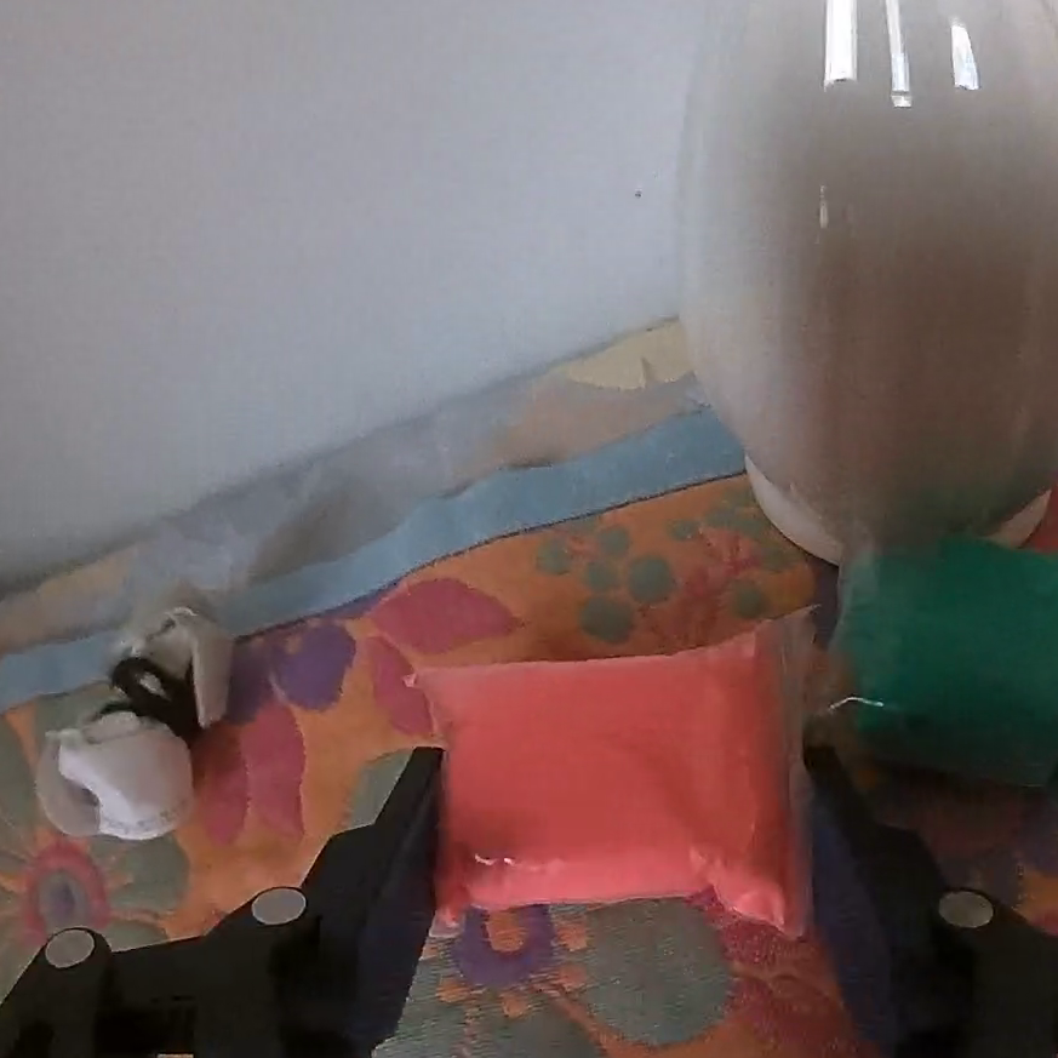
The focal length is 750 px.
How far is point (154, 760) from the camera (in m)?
0.127
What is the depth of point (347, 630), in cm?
16.3
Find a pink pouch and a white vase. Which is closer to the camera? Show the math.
Pink pouch: pixel (635, 777), depth ≈ 10.8 cm
White vase: pixel (904, 213), depth ≈ 8.7 cm
Depths: 8.7 < 10.8
Closer to the camera: white vase
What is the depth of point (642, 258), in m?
0.213
